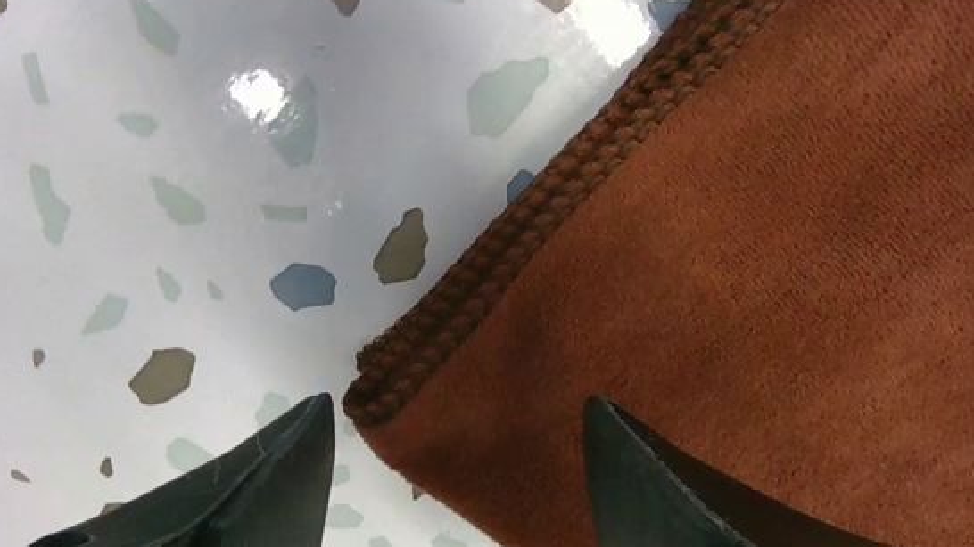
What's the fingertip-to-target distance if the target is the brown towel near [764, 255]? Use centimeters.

~7.4 centimetres

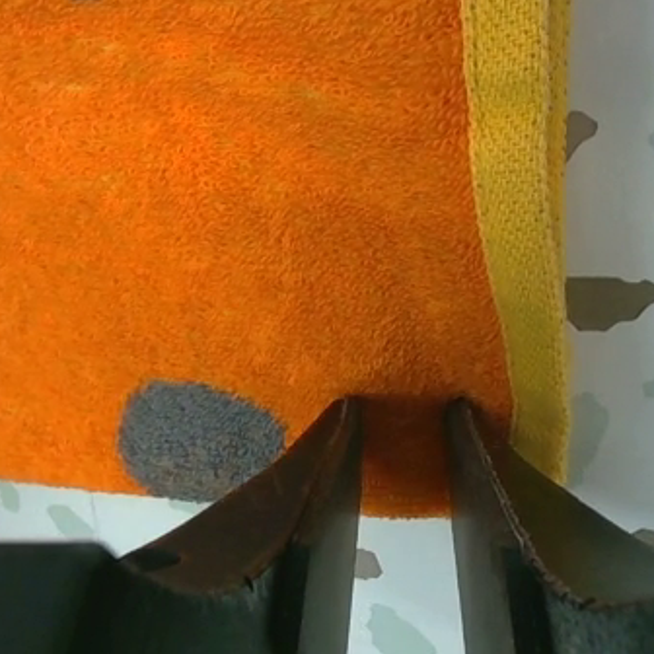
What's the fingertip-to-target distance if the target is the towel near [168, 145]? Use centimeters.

~6.6 centimetres

